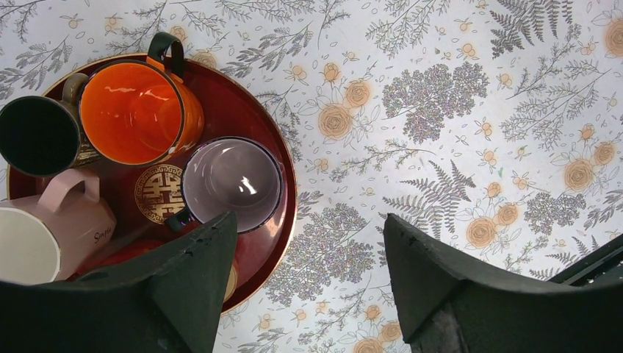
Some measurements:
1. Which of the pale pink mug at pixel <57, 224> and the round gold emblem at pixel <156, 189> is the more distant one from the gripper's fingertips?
The round gold emblem
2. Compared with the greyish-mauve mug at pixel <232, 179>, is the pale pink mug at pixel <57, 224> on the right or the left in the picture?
Left
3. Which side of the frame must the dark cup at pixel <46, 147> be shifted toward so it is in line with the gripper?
Right
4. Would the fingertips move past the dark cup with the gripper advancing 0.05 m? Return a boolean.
False
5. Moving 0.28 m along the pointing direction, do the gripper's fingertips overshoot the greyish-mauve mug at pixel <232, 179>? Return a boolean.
True
